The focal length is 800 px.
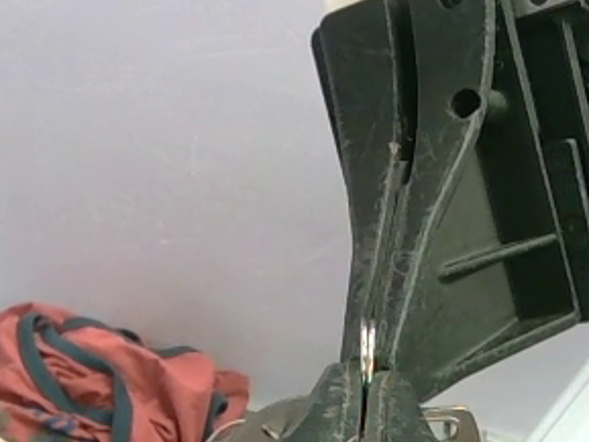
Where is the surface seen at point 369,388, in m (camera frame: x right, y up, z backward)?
(0.012, -0.027, -0.128)

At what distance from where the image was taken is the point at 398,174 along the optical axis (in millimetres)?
195

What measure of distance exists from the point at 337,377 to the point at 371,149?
3.33 inches

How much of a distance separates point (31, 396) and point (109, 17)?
350 mm

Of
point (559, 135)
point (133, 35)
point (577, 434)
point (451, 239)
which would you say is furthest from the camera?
point (133, 35)

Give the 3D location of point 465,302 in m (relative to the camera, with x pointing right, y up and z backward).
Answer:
(0.041, -0.019, -0.185)

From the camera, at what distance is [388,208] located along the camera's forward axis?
18.7 cm

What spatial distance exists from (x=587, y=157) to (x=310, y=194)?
1.915 feet

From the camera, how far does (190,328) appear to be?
0.88 meters

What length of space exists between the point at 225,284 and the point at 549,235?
26.29 inches

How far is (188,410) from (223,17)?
360mm

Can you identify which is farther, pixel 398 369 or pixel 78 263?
pixel 78 263

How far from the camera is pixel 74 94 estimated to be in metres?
0.80

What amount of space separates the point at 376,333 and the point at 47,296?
2.597ft

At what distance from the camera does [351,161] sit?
0.21 meters

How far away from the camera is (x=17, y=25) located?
78.8cm

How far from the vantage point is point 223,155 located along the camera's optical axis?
2.621 ft

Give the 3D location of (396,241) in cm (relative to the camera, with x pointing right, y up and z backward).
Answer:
(2.3, -0.5, -18.0)

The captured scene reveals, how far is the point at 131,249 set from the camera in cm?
85.7

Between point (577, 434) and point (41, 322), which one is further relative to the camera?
point (41, 322)

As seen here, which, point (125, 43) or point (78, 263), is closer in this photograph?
point (125, 43)

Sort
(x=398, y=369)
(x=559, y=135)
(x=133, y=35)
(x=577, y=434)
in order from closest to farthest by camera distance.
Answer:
(x=398, y=369) < (x=559, y=135) < (x=577, y=434) < (x=133, y=35)

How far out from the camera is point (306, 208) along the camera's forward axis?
2.633 feet
